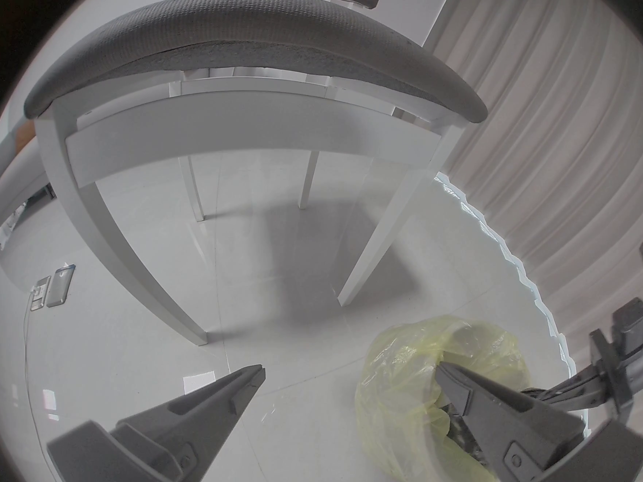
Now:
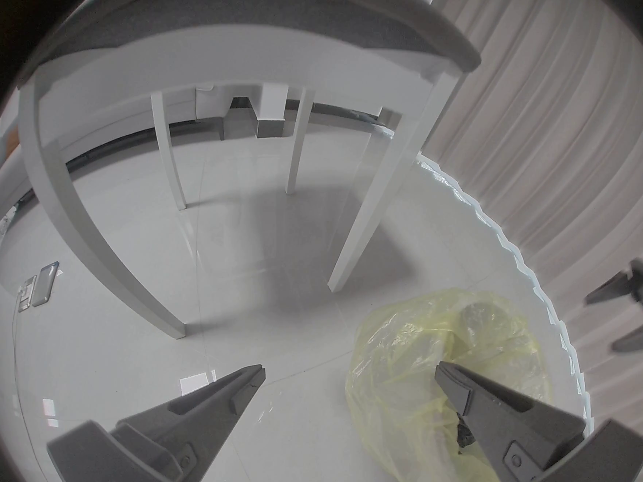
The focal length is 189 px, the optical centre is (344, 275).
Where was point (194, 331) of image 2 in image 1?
[216, 339]
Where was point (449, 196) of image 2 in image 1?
[455, 207]
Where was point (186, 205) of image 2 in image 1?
[203, 216]
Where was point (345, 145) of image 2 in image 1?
[354, 156]
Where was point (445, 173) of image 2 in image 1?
[453, 185]
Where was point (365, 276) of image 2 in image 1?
[371, 291]
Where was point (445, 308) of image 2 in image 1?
[438, 332]
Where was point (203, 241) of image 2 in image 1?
[221, 254]
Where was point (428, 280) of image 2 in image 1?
[430, 294]
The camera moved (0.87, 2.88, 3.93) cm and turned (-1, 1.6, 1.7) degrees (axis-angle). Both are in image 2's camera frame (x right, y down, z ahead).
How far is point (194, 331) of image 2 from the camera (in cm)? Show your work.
In image 1: (216, 339)
Lens distortion: too large to triangulate
Estimated depth: about 28.6 cm
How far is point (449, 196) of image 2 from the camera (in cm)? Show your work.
In image 1: (455, 207)
Lens distortion: too large to triangulate
Estimated depth: about 103.9 cm
